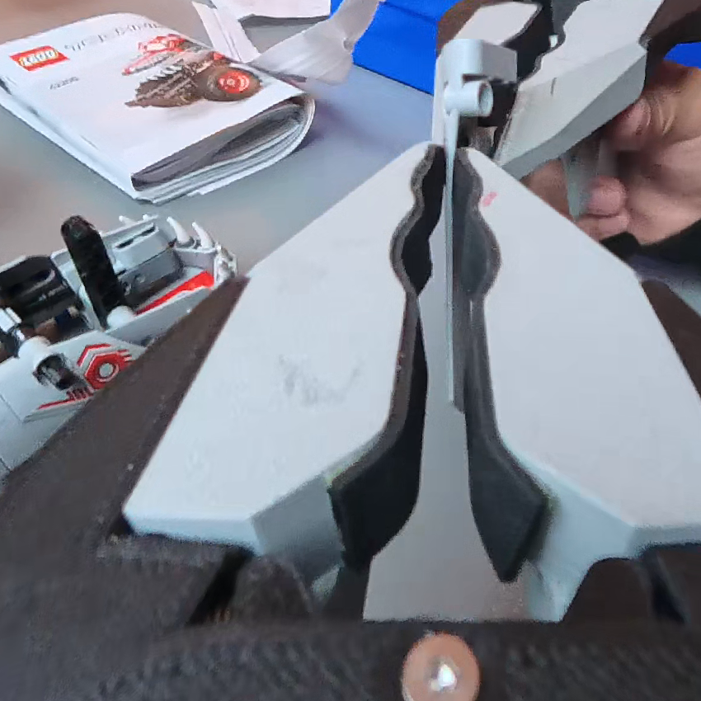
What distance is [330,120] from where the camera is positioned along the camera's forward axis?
0.373 meters

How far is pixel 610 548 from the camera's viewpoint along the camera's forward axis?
0.066 meters

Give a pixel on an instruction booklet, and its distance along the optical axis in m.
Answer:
(144, 92), 0.317 m

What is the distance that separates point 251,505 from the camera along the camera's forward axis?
72mm

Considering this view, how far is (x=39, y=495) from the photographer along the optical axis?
7.6 cm

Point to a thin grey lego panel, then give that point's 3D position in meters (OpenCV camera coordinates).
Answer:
[462,84], at (0.024, -0.058, 0.132)

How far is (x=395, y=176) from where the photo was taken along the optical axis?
0.115 m

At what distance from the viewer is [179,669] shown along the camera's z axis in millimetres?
59

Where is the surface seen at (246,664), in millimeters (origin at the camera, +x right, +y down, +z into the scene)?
(-7, 22, 58)

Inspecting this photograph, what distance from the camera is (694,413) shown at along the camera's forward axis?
73 mm

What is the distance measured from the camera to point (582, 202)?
19.4 cm
